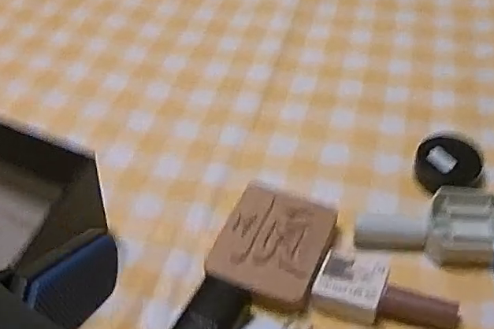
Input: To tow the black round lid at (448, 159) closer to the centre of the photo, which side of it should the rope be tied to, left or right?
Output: left
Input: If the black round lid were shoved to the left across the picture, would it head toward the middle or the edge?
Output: the middle
